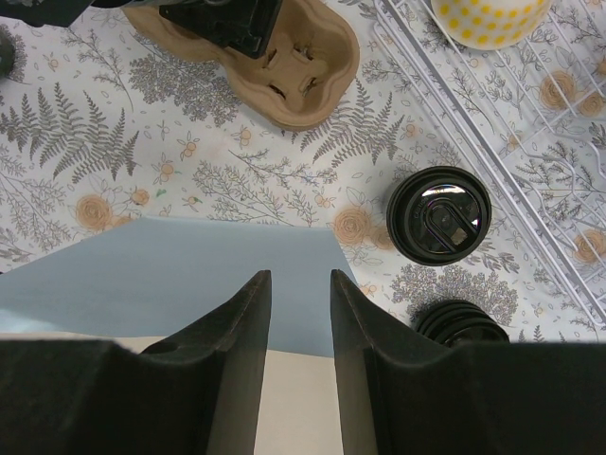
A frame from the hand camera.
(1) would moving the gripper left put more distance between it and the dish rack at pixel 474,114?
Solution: yes
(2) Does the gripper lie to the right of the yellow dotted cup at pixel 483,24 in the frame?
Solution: no
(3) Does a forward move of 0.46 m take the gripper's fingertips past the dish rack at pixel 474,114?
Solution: yes
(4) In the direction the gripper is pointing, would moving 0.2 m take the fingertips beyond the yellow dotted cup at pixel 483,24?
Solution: no
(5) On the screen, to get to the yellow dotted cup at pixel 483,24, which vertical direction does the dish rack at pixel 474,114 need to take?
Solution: up
